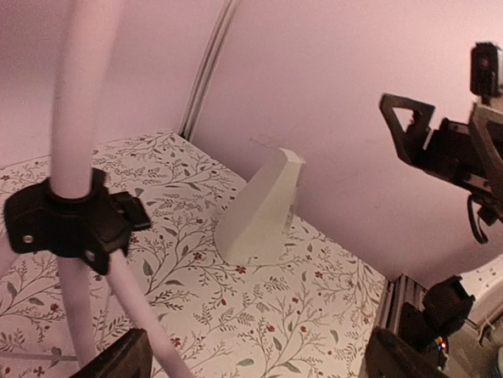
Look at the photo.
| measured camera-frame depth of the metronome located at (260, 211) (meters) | 0.434 |
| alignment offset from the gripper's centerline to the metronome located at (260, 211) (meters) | 0.002 right, 0.116 down |
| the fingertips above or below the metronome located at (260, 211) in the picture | below |
